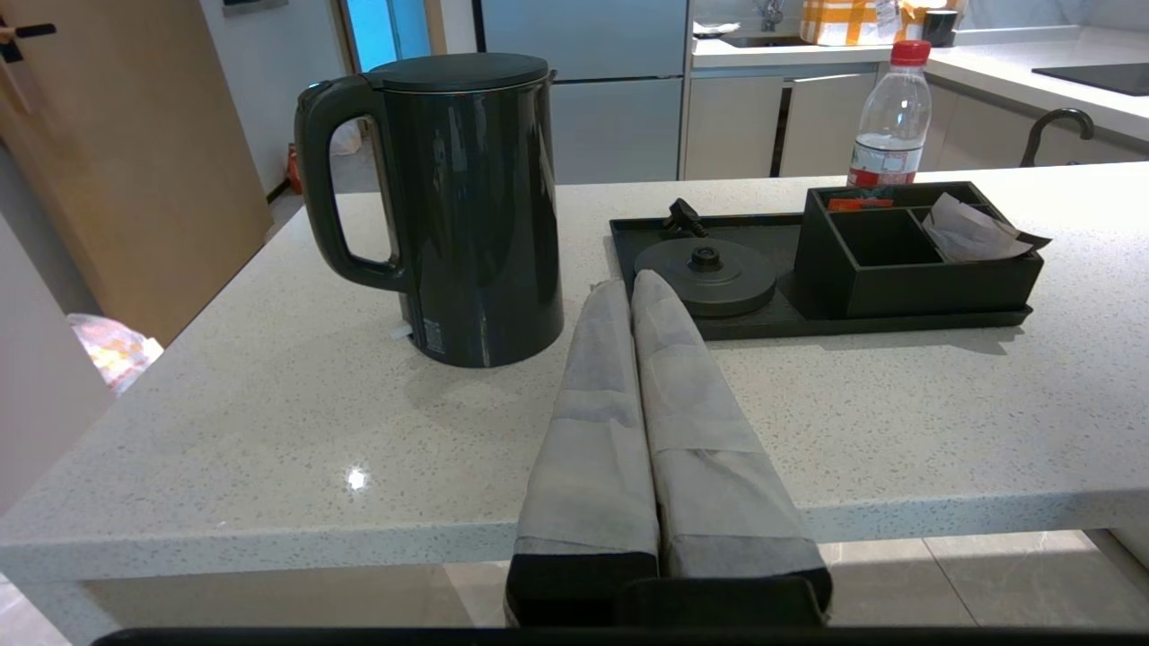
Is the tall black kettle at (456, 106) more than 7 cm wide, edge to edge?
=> yep
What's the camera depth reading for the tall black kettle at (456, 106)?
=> The estimated depth of the tall black kettle at (456, 106) from the camera is 38.1 cm.
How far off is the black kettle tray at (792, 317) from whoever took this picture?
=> Measured from the camera, the black kettle tray at (792, 317) is 54.2 cm away.
